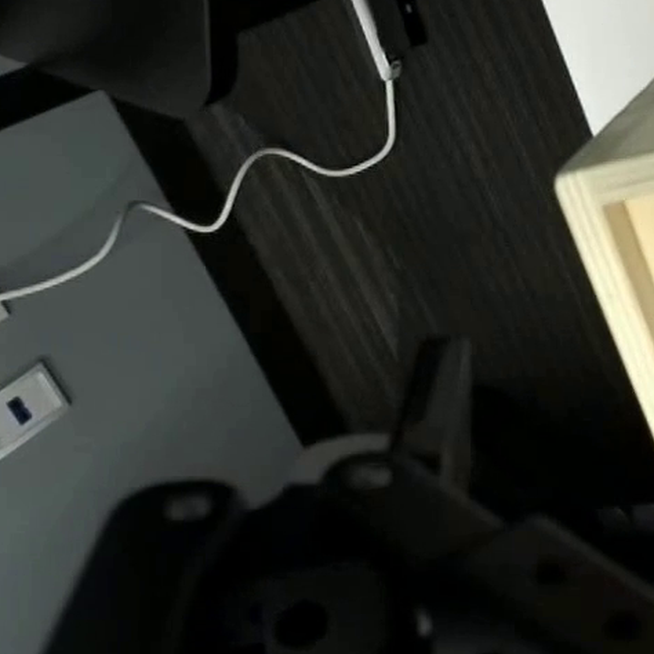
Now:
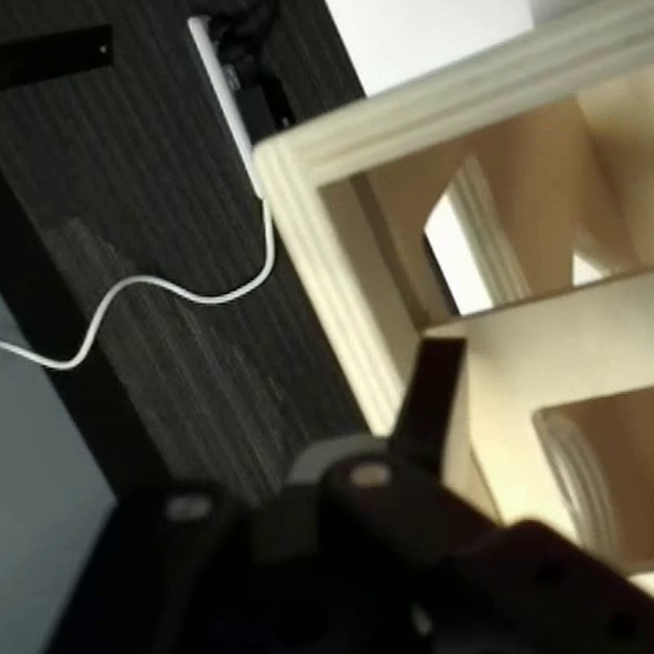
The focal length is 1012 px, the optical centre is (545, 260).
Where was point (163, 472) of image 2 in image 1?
[289, 328]
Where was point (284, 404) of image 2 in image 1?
[401, 271]
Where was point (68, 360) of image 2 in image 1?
[209, 225]
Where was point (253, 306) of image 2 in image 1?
[373, 179]
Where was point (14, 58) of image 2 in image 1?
[249, 5]
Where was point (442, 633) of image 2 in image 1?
on the gripper
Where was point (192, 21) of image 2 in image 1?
out of view
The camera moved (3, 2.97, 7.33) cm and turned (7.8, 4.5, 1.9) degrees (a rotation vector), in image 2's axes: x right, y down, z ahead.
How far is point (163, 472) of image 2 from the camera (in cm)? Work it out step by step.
In image 1: (289, 328)
Lens distortion: small
Without the rotation = (289, 328) rotated by (-7.8, -4.5, -1.9) degrees = (201, 482)
Parallax in x = 201 - 163 = 38 px
Pixels from centre = 201 - 545 = -344 px
Depth = (focal length * move right - pixels from centre * move ahead) / parallax = (1012 * 3 - (-344) * 7.33) / 38 = (3036 - (-2521.52)) / 38 = 5557.52 / 38 = 146.3 cm
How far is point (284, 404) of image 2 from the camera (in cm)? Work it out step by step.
In image 1: (401, 271)
Lens distortion: small
Without the rotation = (401, 271) rotated by (-7.8, -4.5, -1.9) degrees = (319, 417)
Parallax in x = 319 - 284 = 35 px
Pixels from centre = 319 - 545 = -226 px
Depth = (focal length * move right - pixels from centre * move ahead) / parallax = (1012 * 3 - (-226) * 7.33) / 35 = (3036 - (-1656.58)) / 35 = 4692.58 / 35 = 134.1 cm
